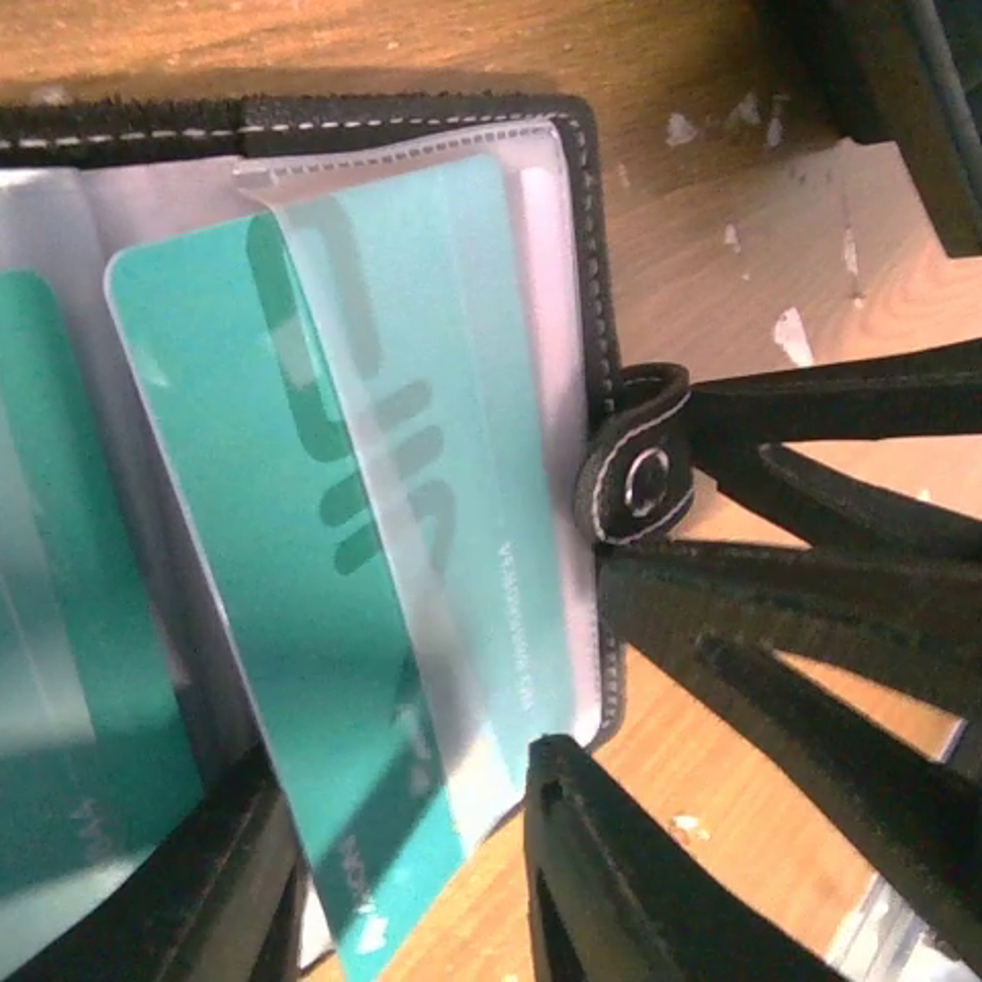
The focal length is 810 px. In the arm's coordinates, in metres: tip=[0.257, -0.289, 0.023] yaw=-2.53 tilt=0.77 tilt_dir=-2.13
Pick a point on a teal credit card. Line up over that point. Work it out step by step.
Teal credit card: pixel (258, 393)
Where the gripper would land: (413, 786)
Gap right in the image ≈ -0.018 m
Gap up in the image ≈ 0.048 m
Image right, in the arm's axes = (cos(yaw), sin(yaw)) = (cos(-2.53), sin(-2.53)) = (-0.819, -0.574)
Image up, in the arm's axes = (-sin(yaw), cos(yaw)) = (0.574, -0.819)
Move = gap right × image right + gap up × image up = -0.018 × (-0.819, -0.574) + 0.048 × (0.574, -0.819) = (0.042, -0.029) m
Target = tip + move = (0.257, -0.289) + (0.042, -0.029) = (0.299, -0.318) m
Length of the move = √(0.042² + (-0.029)²) = 0.051 m
Lined up before moving (within 0.02 m)? 0.051 ≥ 0.02, so no
